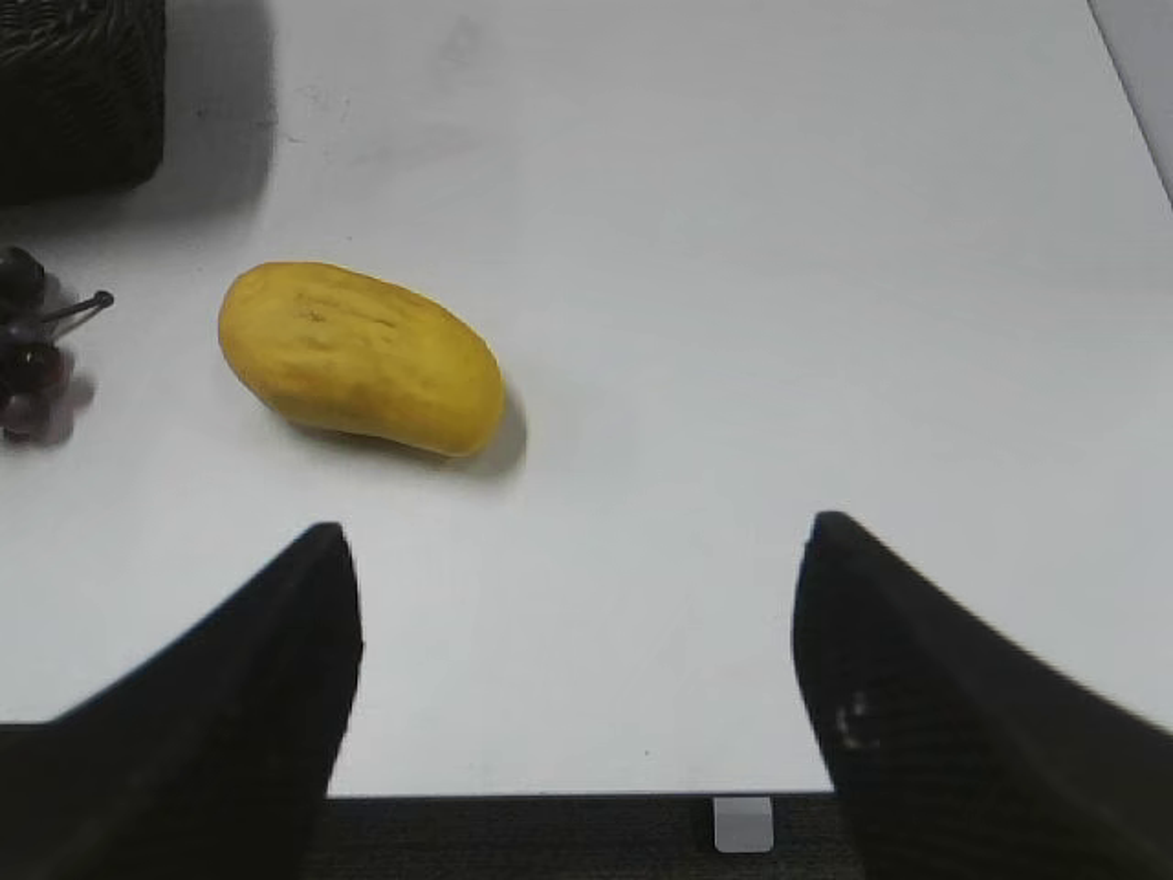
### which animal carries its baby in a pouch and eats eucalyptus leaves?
a koala

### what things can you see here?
a yellow fruit, dark grapes, a dark woven basket, a white table and two black gripper fingers

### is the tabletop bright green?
no, the tabletop is white

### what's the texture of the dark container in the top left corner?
it has a woven, wicker-like texture

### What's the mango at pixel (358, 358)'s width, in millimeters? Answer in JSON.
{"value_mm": 58}

